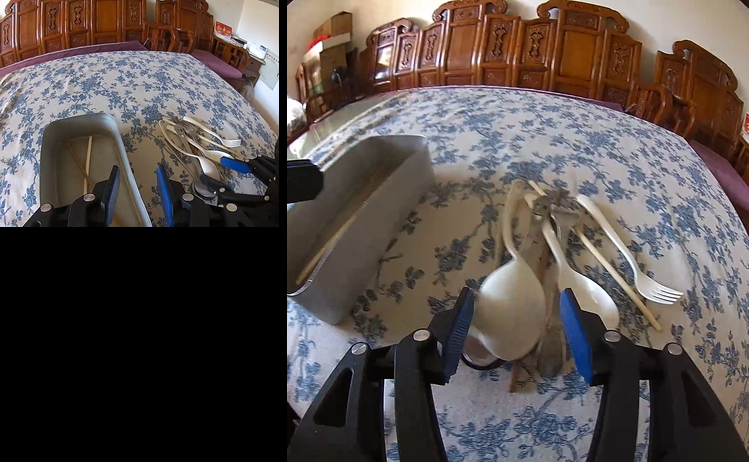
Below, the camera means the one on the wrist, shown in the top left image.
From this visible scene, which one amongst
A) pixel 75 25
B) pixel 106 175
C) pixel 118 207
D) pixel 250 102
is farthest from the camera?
pixel 250 102

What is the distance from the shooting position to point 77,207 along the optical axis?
0.218 ft

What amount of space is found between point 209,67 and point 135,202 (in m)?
1.03

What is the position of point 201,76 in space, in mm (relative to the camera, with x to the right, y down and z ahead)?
(256, -161, 560)

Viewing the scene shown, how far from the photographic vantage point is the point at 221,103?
421mm

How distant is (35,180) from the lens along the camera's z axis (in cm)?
18.3

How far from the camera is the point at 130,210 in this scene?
0.580 feet

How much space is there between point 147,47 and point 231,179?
1.15 m

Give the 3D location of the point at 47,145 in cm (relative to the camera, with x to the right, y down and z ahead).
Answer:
(-14.7, 4.7, 19.9)

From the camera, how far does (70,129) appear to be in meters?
0.24

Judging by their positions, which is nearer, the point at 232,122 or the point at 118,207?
the point at 118,207

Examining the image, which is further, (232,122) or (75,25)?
(75,25)

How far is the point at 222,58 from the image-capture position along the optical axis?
1.30m

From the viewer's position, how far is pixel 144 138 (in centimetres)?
28.3

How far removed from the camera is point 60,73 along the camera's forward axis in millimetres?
467

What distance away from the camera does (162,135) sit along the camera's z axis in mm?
292

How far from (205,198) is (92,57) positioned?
634mm

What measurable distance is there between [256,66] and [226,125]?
5.160ft

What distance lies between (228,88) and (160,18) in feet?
3.54

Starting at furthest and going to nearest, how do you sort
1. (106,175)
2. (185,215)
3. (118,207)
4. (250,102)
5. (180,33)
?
(250,102)
(180,33)
(106,175)
(118,207)
(185,215)

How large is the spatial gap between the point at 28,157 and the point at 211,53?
1.73 metres

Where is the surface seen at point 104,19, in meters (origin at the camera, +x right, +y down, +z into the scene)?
(-0.301, -0.832, 1.067)
